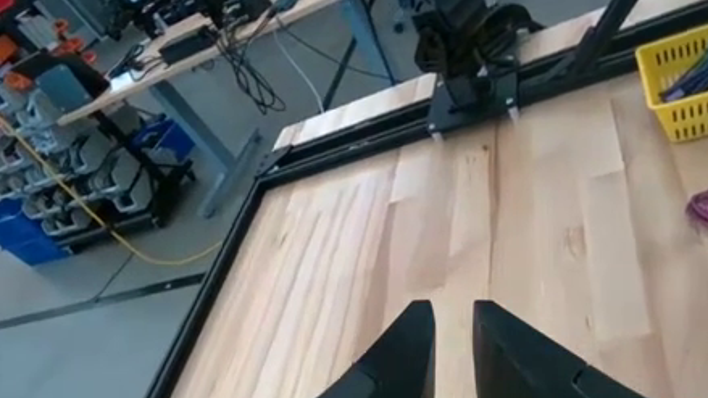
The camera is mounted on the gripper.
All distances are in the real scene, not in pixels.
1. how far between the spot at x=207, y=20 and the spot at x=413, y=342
That's roughly 247cm.
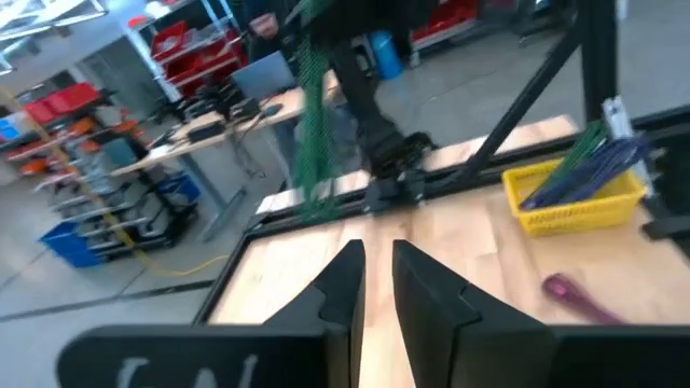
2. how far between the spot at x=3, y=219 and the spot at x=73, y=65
That's roughly 272cm.
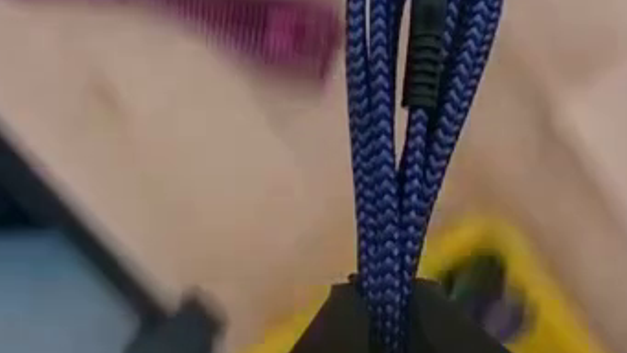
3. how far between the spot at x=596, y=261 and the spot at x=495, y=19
That's roughly 17cm.
